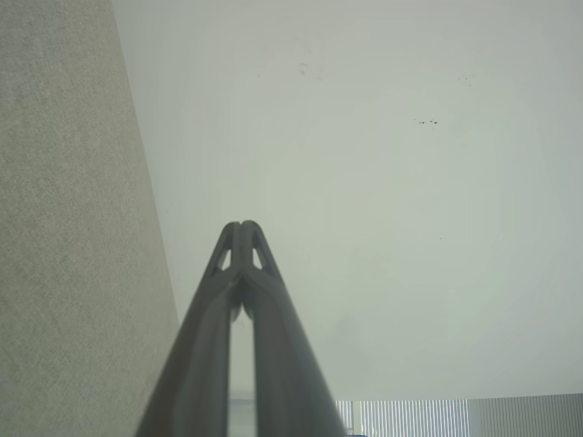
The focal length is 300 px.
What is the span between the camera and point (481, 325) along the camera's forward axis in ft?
3.478

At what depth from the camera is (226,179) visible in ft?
2.059

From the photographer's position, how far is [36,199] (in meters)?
0.167

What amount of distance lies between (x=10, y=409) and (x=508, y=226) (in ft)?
3.184

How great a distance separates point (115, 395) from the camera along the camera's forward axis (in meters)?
0.277

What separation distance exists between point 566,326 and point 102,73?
4.356 ft

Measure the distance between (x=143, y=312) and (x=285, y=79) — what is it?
17.45 inches

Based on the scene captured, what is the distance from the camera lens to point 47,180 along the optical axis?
0.580ft

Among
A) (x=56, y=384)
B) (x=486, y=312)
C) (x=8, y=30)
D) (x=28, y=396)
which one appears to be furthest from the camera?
(x=486, y=312)

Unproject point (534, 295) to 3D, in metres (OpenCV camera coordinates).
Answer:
(0.744, 0.239, 0.994)

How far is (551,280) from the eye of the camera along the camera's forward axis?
37.65 inches

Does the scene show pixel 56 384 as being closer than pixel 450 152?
Yes

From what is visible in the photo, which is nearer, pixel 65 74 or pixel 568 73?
pixel 65 74

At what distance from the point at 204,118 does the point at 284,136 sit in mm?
159

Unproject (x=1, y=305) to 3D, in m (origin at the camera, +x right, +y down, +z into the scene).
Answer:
(-0.162, 0.050, 0.143)

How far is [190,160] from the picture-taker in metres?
0.590

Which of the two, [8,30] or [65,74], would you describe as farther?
[65,74]

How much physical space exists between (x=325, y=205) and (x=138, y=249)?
456mm

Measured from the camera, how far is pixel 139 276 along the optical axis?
0.341 metres

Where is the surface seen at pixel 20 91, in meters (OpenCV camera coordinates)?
(-0.162, -0.077, 0.151)

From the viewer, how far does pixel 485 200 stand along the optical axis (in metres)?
0.751

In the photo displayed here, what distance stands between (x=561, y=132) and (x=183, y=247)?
879 mm

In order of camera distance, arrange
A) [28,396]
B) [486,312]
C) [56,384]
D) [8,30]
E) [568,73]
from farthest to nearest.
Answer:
[486,312]
[568,73]
[56,384]
[28,396]
[8,30]
